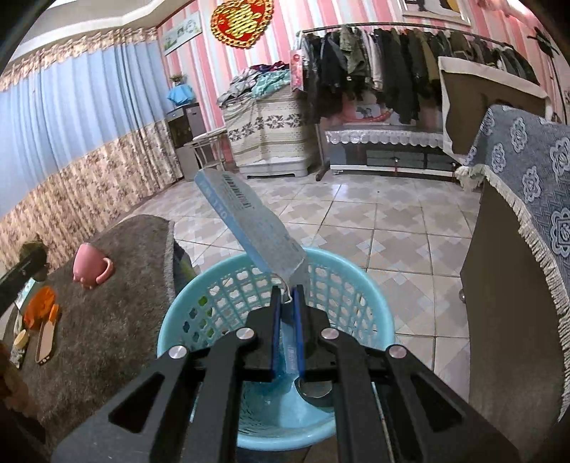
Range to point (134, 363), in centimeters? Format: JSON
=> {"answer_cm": 16.7}
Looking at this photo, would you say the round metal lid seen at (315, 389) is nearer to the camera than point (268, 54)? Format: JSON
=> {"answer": true}
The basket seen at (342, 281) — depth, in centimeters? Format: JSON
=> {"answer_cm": 26.6}
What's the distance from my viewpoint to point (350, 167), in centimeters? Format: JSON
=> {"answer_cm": 179.6}
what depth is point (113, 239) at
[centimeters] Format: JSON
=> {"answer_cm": 41.7}
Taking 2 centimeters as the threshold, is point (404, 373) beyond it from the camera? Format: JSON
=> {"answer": true}
